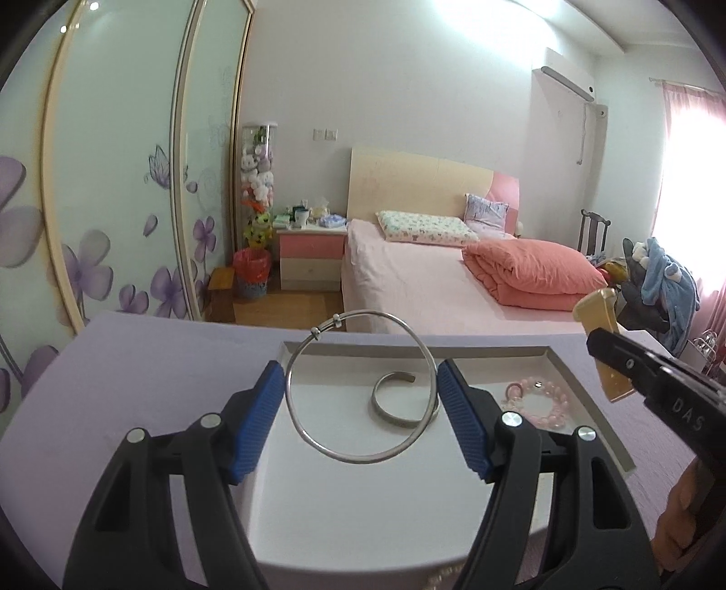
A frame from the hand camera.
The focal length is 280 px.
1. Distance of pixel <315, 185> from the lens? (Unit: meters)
1.980 m.
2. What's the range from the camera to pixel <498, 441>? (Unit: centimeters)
6.6 cm.
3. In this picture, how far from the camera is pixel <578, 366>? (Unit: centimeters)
31.4 cm.
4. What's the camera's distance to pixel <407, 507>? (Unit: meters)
0.160 m.
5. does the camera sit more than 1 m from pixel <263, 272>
Yes.
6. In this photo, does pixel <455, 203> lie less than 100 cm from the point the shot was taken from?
No.
